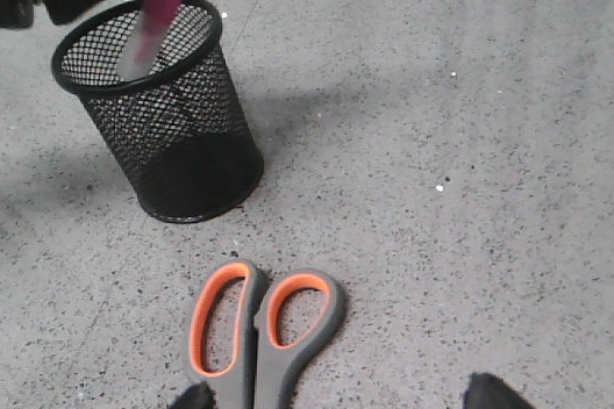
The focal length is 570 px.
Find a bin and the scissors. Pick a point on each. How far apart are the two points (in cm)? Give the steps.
Bin: pixel (166, 116), depth ≈ 29.2 cm
Scissors: pixel (255, 350), depth ≈ 27.1 cm
Offset across the image ≈ 12.6 cm
Depth offset = 29.2 - 27.1 = 2.1 cm
Straight-line distance = √(offset across the image² + depth offset²) = √(12.6² + 2.1²) = 12.8 cm
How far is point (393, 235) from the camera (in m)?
0.309
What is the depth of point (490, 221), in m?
0.304
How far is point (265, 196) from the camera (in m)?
0.347
